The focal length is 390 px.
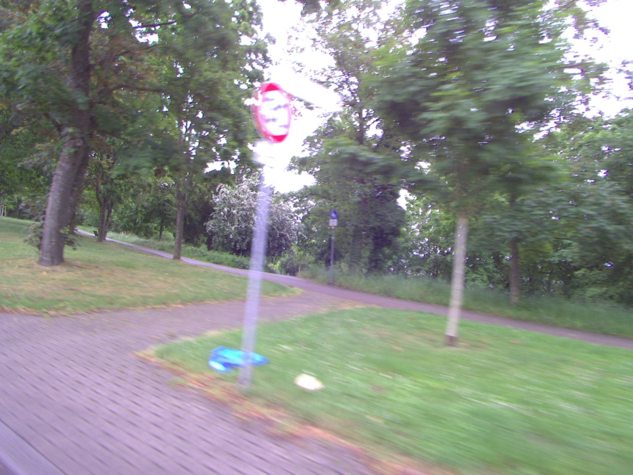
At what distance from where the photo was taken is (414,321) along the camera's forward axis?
8.60 m

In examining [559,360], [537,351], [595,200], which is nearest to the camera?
[559,360]

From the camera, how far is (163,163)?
9.57 m

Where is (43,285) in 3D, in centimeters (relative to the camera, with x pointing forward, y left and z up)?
(768, 528, -89)

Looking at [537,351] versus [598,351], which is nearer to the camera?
[537,351]

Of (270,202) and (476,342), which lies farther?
(270,202)

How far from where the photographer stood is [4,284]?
719cm

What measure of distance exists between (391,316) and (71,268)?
7706mm

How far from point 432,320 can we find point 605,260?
1344cm

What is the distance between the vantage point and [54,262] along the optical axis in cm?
921

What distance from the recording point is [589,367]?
6082 millimetres

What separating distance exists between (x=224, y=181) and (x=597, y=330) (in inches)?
554

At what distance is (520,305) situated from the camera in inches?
524

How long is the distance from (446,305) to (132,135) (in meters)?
11.2

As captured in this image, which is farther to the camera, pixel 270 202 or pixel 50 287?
pixel 270 202

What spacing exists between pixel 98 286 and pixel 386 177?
642cm

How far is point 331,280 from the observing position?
1753 centimetres

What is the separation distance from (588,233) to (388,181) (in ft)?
23.8

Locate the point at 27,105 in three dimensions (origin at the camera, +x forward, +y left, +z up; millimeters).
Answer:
(9185, 6610, 2910)

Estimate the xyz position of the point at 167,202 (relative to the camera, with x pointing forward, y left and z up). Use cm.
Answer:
(4115, 1545, 343)

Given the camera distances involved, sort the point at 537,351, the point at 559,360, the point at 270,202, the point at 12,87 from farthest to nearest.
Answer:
1. the point at 270,202
2. the point at 12,87
3. the point at 537,351
4. the point at 559,360

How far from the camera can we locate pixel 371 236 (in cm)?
1907

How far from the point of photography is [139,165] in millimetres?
8712
